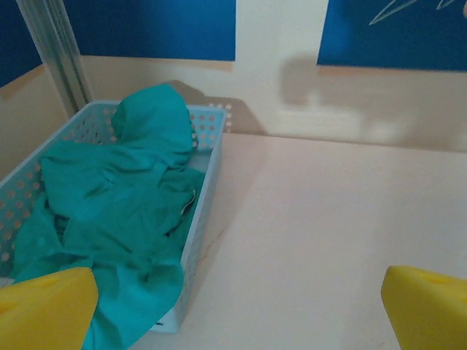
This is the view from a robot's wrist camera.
Report the distance the t-shirt near 117,219 lies ahead of the fingertips along the gripper's heading. (in millimeters) Roughly is fine. Leave out the unit.
=> 177
Left/right offset of the t-shirt near 117,219 with respect to the end effector (millimeters)? Roughly is fine. Leave out the unit. Count left as positive.
=> +124
